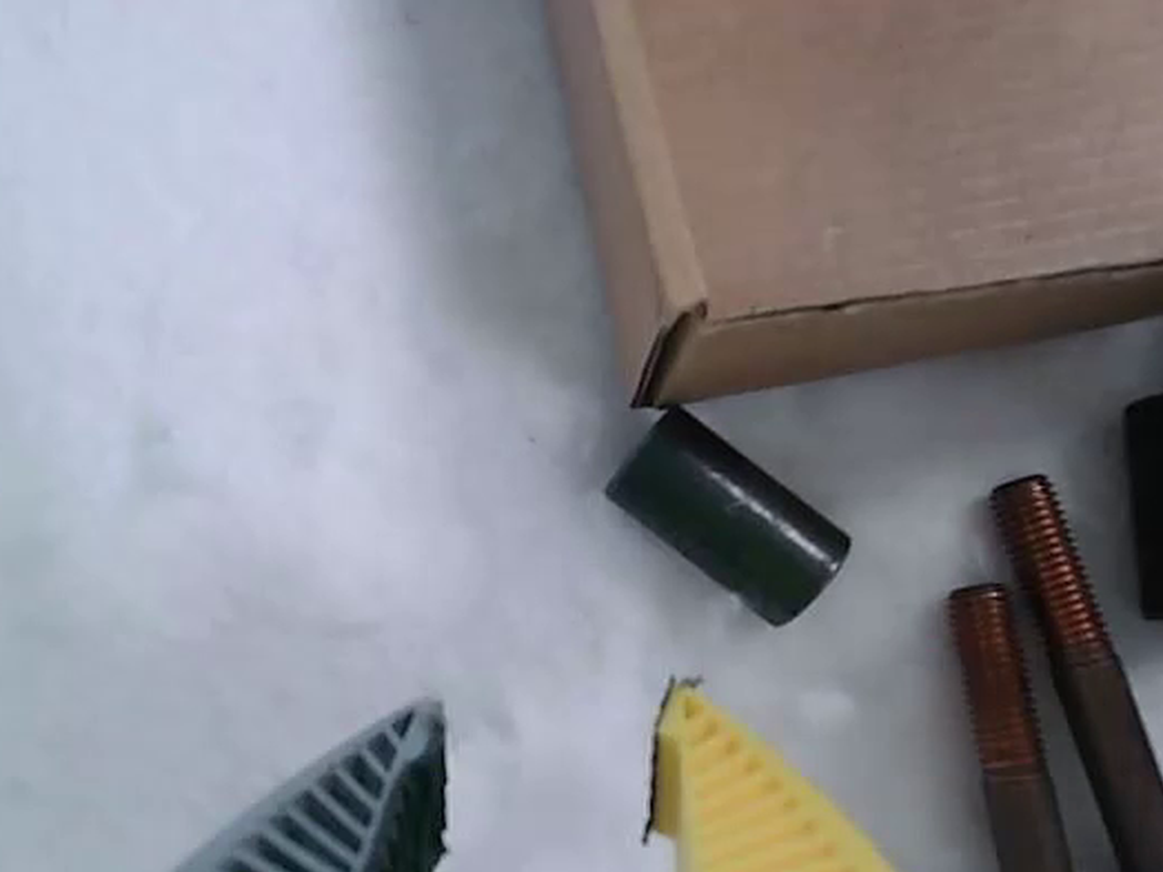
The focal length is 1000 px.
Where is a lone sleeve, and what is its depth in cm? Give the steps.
Pixel: (726, 518)
Edge pixels: (638, 447), (822, 590)
Size in the image = √((822 − 638)² + (590 − 447)²) = 233 px
Physical size ≈ 3.6 cm
Distance = focal length × physical size ÷ size in the image = 1000 × 3.6 ÷ 233 = 15.5 cm
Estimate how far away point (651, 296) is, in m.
0.13
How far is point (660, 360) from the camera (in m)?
0.14
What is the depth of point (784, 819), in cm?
10.7
